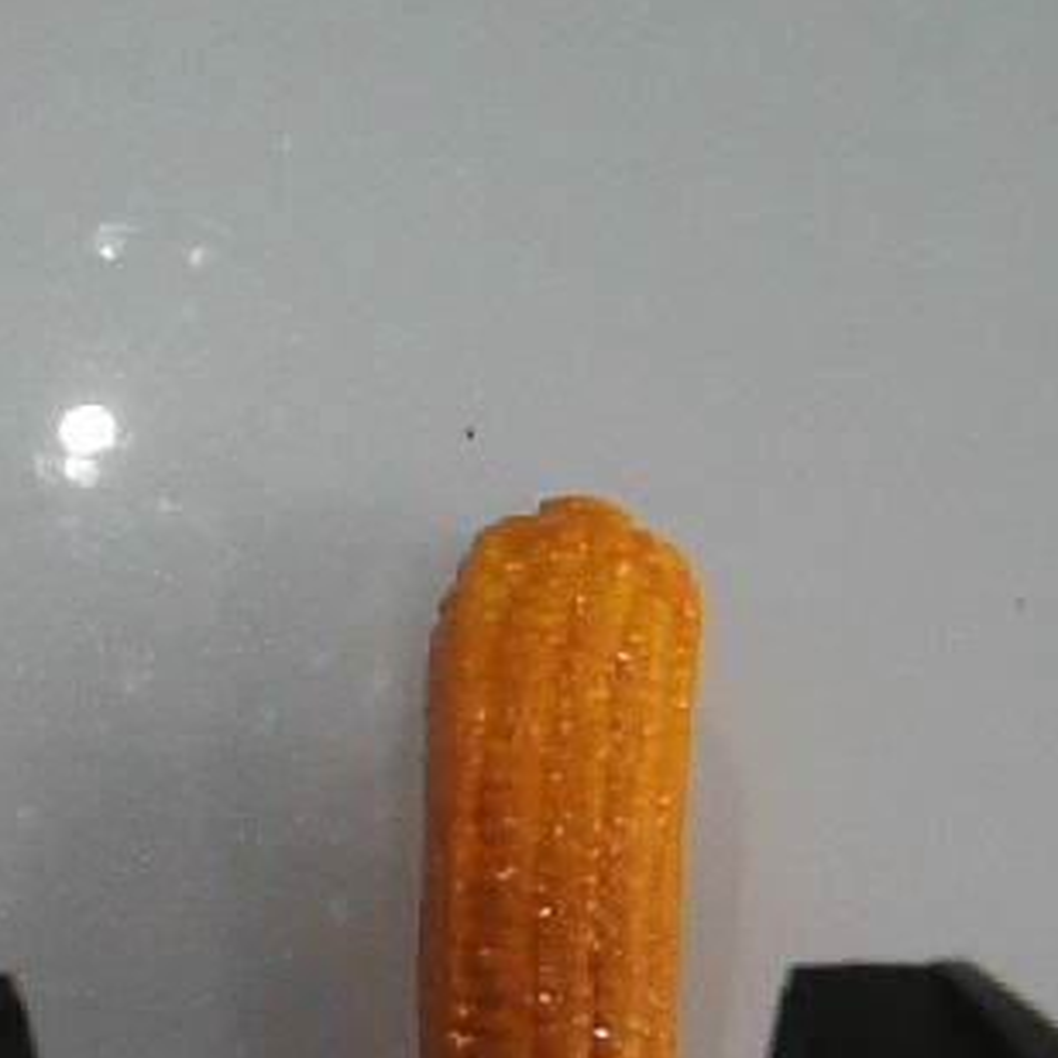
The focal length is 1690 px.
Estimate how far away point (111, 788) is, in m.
0.312
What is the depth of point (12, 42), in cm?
38.4
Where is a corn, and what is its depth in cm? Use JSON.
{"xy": [568, 630], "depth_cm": 27.3}
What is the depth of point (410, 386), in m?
0.345
